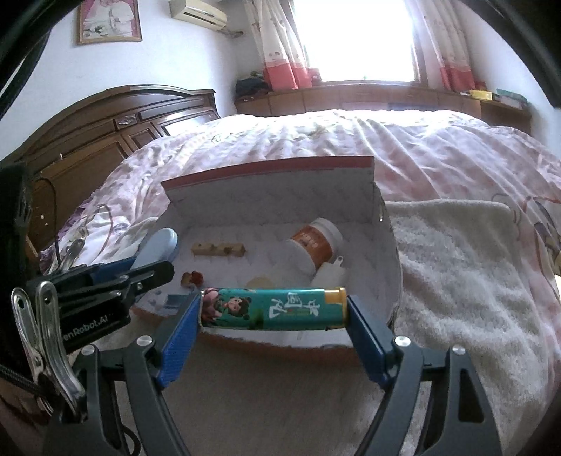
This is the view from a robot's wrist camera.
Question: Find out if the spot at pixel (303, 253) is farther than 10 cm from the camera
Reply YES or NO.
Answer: YES.

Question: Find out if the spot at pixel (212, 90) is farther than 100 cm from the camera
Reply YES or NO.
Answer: YES.

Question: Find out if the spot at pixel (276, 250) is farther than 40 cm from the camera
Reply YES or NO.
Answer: NO.

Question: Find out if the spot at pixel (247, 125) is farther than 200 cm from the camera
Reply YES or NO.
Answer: NO.

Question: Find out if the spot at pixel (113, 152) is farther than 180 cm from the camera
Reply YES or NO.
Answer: NO.

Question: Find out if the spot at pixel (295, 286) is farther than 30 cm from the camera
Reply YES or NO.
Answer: NO.

